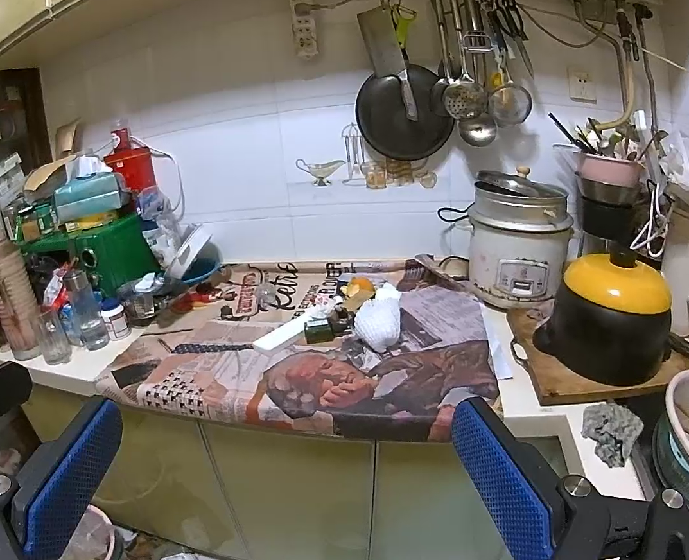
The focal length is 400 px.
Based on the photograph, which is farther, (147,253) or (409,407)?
(147,253)

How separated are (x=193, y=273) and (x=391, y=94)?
70.0 cm

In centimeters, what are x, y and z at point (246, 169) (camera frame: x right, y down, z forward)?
(-26.4, -30.5, 103.7)

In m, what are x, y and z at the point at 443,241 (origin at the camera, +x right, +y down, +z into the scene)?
(0.267, -0.102, 1.040)

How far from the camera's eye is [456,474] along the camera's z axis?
2.066 feet

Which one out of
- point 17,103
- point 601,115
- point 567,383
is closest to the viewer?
point 567,383

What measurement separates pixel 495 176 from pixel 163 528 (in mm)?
1309

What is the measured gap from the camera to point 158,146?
1.033 meters

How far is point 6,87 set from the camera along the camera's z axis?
86.8 cm

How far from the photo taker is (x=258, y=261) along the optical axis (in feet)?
3.738

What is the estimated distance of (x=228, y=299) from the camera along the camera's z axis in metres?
0.997

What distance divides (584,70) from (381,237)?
2.431 ft

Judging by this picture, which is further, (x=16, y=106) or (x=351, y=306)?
(x=16, y=106)

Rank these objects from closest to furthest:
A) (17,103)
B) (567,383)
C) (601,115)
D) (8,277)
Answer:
(567,383) → (8,277) → (601,115) → (17,103)

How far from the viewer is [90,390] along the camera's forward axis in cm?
67.8

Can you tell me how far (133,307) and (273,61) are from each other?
0.718 metres

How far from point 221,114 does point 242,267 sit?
17.65 inches

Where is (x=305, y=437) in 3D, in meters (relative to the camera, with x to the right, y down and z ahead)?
(-0.061, 0.271, 0.643)

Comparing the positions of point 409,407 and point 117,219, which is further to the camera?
point 117,219

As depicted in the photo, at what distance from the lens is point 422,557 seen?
2.549 ft

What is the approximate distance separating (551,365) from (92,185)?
3.710 ft

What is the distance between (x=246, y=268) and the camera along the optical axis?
113.6 cm

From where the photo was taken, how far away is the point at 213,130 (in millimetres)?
1000
